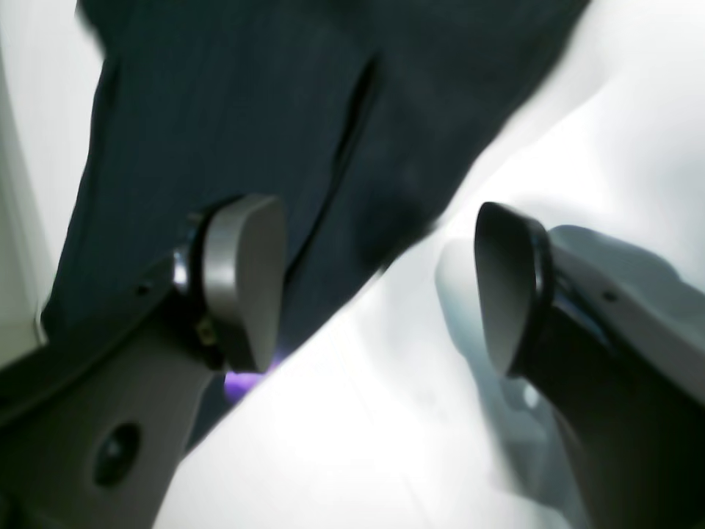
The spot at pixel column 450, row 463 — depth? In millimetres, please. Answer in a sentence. In camera coordinates, the spot at pixel column 450, row 463 has a depth of 162 millimetres.
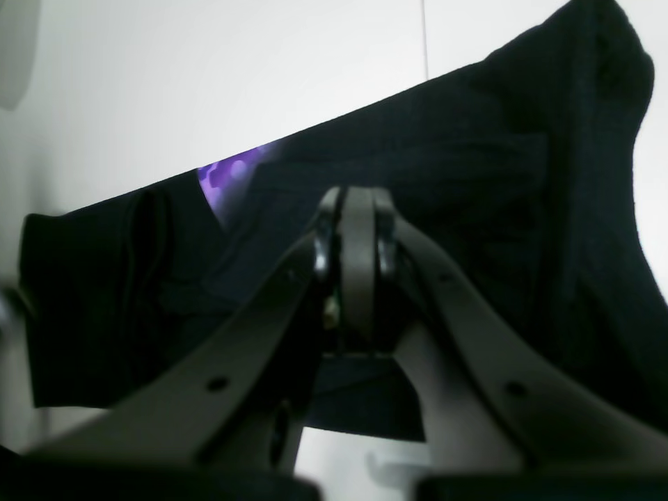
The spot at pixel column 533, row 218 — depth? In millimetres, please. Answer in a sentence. In camera coordinates, the spot at pixel column 533, row 218 has a depth of 155 millimetres.
